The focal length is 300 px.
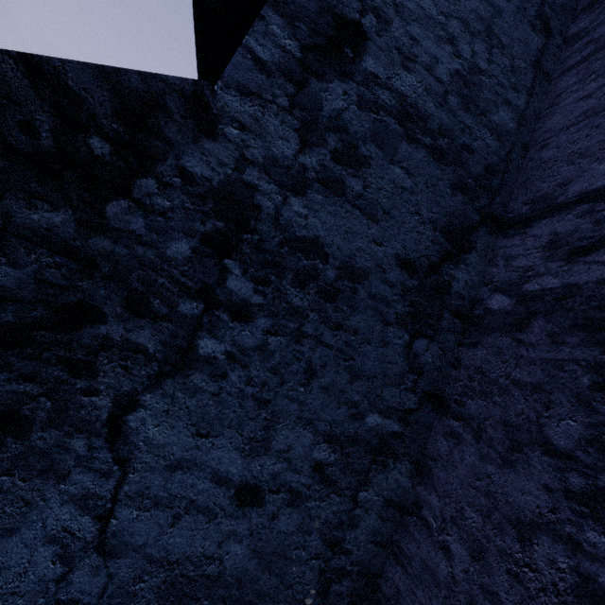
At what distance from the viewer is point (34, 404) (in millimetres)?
1554

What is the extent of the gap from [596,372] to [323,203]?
1.77 metres

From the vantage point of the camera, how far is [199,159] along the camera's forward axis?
6.08ft

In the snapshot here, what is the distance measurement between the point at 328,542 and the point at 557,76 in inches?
170

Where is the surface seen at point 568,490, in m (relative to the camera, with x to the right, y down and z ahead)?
(1.22, 0.86, 1.39)

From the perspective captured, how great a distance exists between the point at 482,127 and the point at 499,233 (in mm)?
914

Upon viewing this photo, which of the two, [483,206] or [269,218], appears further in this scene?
[483,206]

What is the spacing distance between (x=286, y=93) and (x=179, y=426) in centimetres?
224

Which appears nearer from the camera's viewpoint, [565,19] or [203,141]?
[203,141]

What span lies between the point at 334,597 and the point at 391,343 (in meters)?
1.68

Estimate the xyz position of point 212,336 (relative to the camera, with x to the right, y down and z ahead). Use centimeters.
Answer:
(-55, 20, 183)

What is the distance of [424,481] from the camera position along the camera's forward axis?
6.83 ft

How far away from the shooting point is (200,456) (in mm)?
1778

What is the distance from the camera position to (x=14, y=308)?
1437 mm

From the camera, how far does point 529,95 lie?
2.73 metres

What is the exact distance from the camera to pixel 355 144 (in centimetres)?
218

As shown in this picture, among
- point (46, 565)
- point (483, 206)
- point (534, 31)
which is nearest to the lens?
point (46, 565)

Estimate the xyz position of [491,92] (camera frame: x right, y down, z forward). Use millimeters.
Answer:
(1617, -1803, 2594)

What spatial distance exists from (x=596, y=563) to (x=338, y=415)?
4.19 ft

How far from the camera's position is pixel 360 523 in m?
2.03

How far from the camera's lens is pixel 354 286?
6.97ft

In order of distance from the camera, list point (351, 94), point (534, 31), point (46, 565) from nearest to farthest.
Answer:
point (46, 565) → point (351, 94) → point (534, 31)
